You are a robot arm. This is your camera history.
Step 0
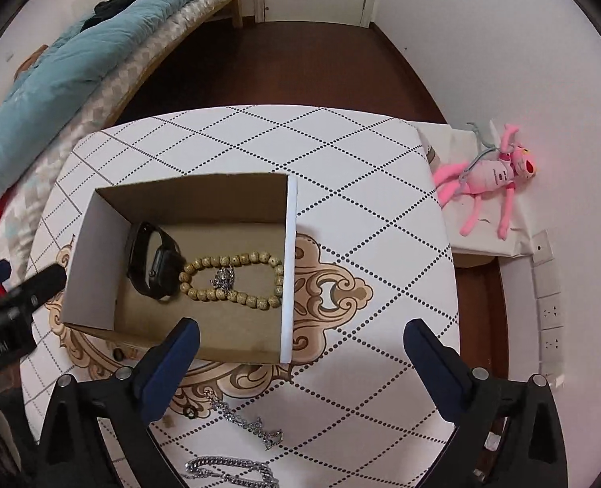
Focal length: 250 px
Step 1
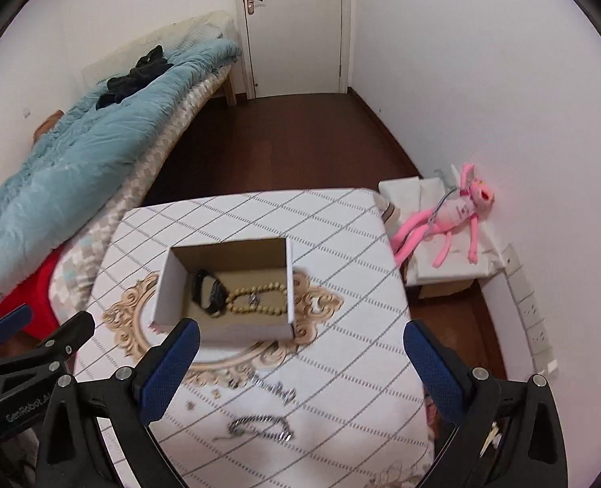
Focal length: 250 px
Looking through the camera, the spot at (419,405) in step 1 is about 0.239 m away.
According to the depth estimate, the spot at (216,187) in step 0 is 0.168 m from the camera.
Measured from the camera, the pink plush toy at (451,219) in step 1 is 0.683 m away.
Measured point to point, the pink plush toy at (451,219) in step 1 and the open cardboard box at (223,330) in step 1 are 0.733 m apart.
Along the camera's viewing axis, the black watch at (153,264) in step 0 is 0.170 m out.
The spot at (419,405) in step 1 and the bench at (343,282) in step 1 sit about 0.210 m from each other.
